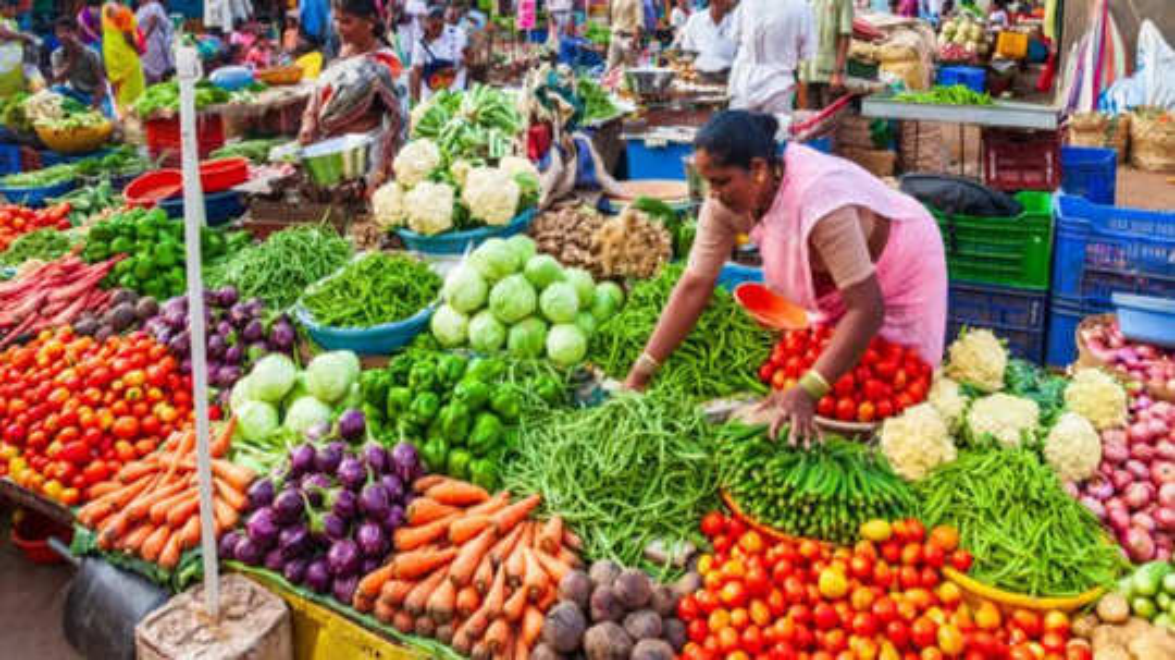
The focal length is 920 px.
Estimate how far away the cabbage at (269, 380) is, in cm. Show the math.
Endpoints: (246, 377), (298, 377)
True span ≈ 21.3 cm
Span in pixels = 298 - 246 = 52 px
Distance from the camera = focal length · true span / span in pixels = 920 · 21.3 / 52 = 376.8 cm
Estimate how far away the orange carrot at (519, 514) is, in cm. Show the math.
Endpoints: (495, 527), (539, 496)
True span ≈ 17.9 cm
Span in pixels = √((539 - 495)² + (527 - 496)²) = 54 px
Distance from the camera = focal length · true span / span in pixels = 920 · 17.9 / 54 = 305.0 cm
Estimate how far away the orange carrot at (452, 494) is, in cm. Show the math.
Endpoints: (427, 487), (488, 498)
True span ≈ 21.3 cm
Span in pixels = √((488 - 427)² + (498 - 487)²) = 62 px
Distance from the camera = focal length · true span / span in pixels = 920 · 21.3 / 62 = 316.1 cm
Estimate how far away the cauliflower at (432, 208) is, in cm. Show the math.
Endpoints: (429, 181), (429, 235)
True span ≈ 27.1 cm
Span in pixels = 235 - 181 = 54 px
Distance from the camera = focal length · true span / span in pixels = 920 · 27.1 / 54 = 461.7 cm
